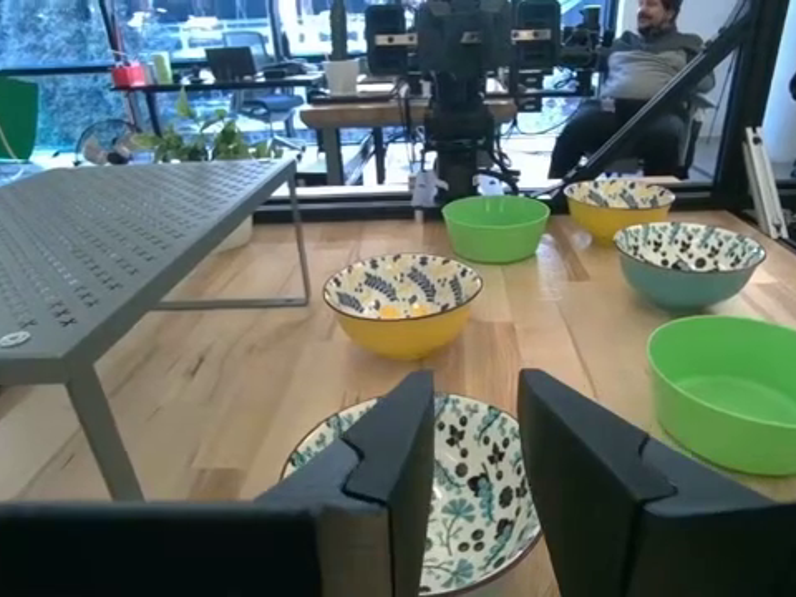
how far is the hand from the grey rack leg located at 85,387 at the finger tips
[millimeters]

Around 160 mm to the grey rack leg located at 85,387.

how far left-right is the yellow-patterned bowl located at 402,296 relative to the hand
[millimeters]

Around 35 mm to the left.

How deep is the yellow-patterned bowl located at 402,296 relative to the fingertips, in the gripper's pointing direction (millimeters)?

342 mm forward.

